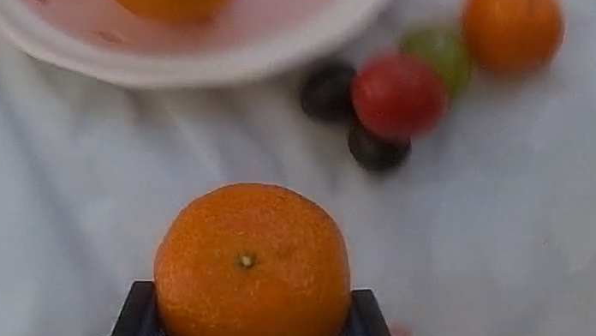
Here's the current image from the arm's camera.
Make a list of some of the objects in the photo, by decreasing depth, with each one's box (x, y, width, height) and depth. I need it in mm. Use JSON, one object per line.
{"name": "green grape", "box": [400, 25, 72, 74], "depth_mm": 186}
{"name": "red round fruit", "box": [351, 53, 98, 88], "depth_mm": 168}

